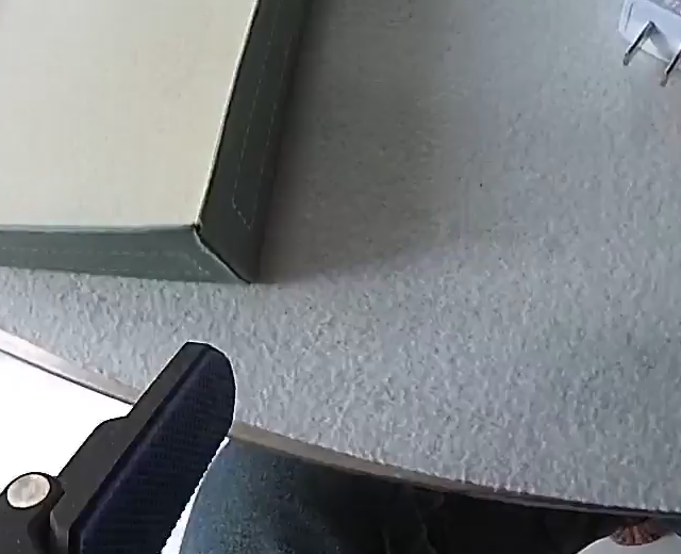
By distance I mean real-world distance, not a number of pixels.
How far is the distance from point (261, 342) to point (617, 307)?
0.09m

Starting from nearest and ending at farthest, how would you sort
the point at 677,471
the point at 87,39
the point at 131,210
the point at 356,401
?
the point at 677,471 < the point at 356,401 < the point at 131,210 < the point at 87,39

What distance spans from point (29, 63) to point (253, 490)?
0.19 meters

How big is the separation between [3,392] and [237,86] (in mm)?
812

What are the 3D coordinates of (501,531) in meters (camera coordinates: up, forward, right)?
(-0.149, 0.352, 0.084)

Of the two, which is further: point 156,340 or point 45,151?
point 45,151

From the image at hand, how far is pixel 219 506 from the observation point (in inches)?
10.93

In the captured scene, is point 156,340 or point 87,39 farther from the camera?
point 87,39

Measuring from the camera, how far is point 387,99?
0.608 ft

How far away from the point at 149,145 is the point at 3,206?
0.192 ft

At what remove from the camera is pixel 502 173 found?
0.17m

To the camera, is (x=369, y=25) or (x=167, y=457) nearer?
(x=167, y=457)

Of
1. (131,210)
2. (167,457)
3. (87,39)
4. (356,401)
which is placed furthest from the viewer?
(87,39)

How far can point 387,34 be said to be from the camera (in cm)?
19.4

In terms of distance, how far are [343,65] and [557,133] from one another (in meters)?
0.07

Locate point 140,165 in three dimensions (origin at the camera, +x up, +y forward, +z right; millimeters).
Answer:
(31, 191, -62)

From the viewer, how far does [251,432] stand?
6.37 inches

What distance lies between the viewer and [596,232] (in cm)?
15.7

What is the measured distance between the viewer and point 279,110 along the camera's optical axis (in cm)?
18.3

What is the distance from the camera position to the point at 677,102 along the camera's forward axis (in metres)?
0.17

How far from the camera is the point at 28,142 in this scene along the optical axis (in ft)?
0.68

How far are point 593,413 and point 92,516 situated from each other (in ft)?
0.36

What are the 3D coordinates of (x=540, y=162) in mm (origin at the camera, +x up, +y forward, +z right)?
(30, 168, 53)
